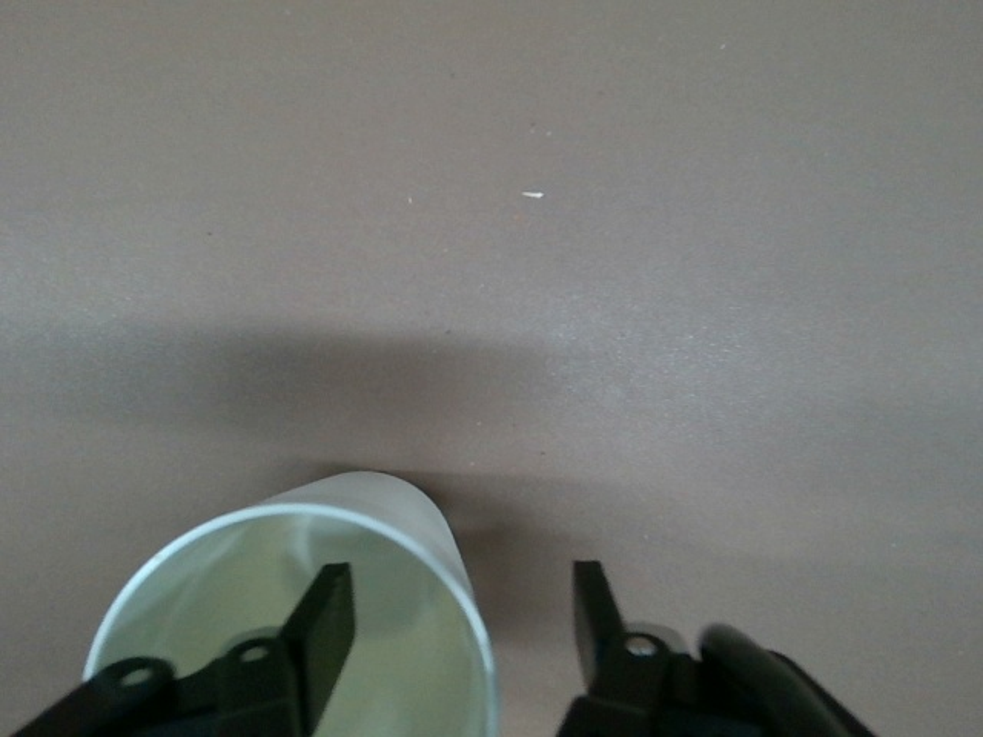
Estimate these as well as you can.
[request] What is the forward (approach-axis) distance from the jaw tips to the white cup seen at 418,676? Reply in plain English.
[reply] The white cup seen at 418,676 lies ahead of the gripper tips, along the gripper axis, by 0.2 inches.
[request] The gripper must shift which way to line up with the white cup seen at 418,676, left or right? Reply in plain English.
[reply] Compared with the jaws, the white cup seen at 418,676 is off to the left.
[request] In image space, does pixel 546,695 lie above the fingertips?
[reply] No.
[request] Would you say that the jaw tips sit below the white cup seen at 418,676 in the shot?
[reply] No.
